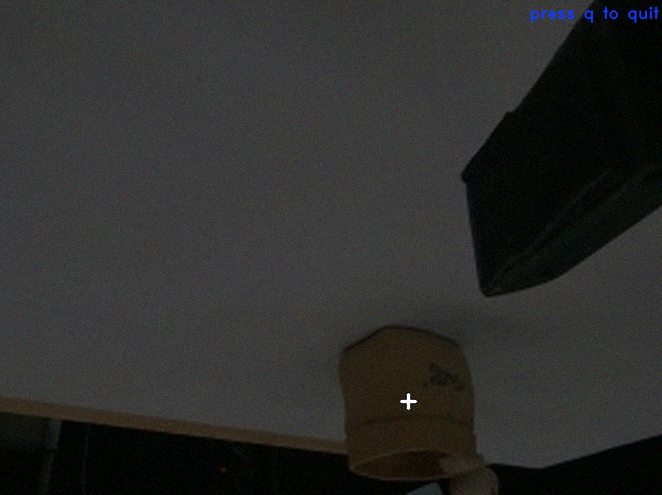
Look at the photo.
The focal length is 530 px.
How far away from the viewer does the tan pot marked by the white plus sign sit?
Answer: 0.293 meters
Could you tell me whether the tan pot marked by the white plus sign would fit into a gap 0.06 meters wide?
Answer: No
